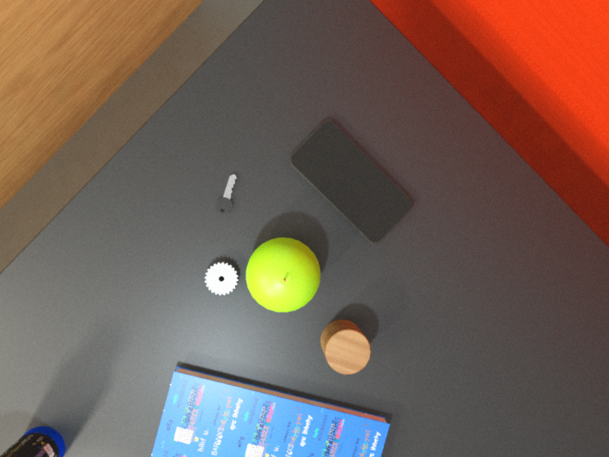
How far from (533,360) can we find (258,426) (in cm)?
33.3

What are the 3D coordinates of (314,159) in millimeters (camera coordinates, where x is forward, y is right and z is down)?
(510, 11, -77)

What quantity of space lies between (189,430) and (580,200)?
69.0 cm

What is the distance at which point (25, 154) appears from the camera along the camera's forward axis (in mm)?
1002

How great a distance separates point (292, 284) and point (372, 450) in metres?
0.225

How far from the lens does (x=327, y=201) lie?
0.518 m

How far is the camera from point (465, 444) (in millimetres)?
543

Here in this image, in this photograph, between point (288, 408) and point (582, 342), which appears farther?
point (582, 342)

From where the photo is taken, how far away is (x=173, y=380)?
49.5 cm

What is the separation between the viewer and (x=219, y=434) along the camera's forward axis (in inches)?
19.72

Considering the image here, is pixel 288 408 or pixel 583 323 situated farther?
pixel 583 323

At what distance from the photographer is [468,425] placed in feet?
1.781

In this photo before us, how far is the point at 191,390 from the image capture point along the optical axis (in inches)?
19.56

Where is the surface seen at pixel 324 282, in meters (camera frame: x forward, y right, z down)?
(0.524, 0.022, 0.062)

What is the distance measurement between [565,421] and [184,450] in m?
0.450

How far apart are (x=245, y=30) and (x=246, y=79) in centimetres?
5.3

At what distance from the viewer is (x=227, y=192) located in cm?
50.8

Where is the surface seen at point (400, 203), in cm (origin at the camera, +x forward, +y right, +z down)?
(51.9, 10.9, -2.8)

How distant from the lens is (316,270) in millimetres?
467

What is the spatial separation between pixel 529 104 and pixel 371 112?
28.5cm
